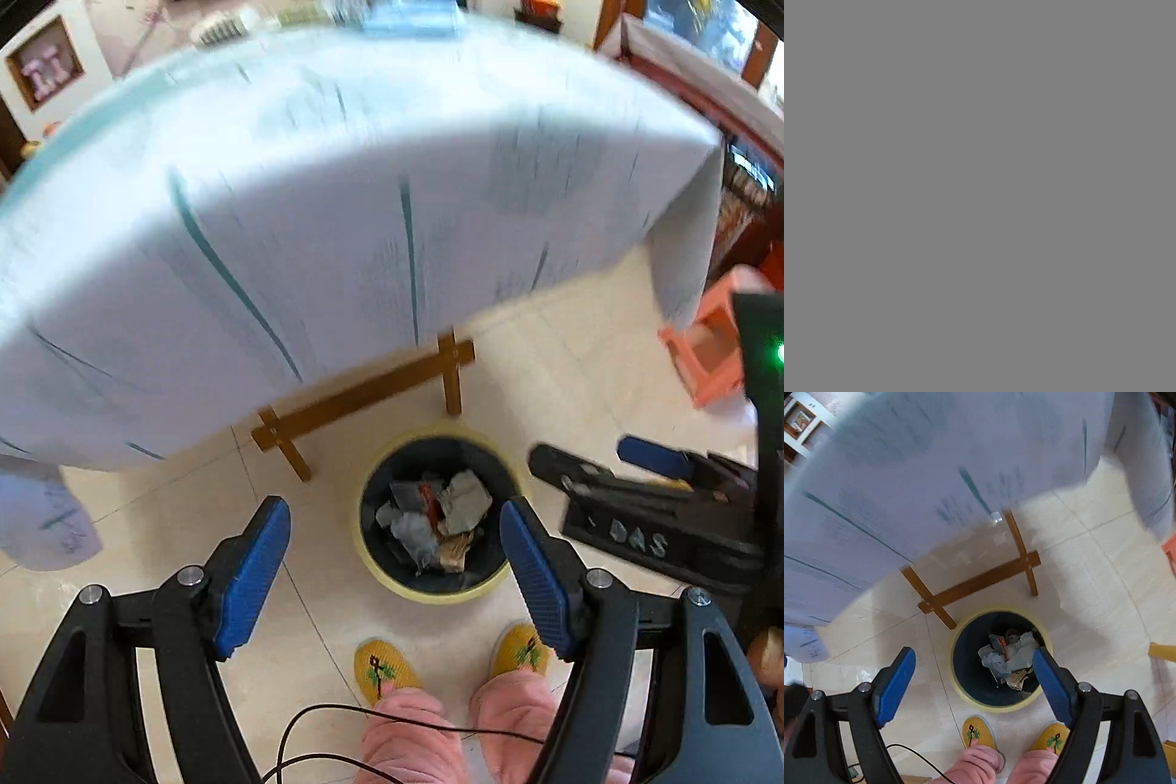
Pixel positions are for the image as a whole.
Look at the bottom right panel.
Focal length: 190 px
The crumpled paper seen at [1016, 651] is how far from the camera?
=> ~472 millimeters.
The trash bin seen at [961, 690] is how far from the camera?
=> ~367 millimeters.
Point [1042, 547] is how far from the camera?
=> ~691 millimeters.
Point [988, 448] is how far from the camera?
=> ~106 millimeters.
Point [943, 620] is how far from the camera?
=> ~654 millimeters.
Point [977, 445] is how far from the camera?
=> ~102 millimeters.
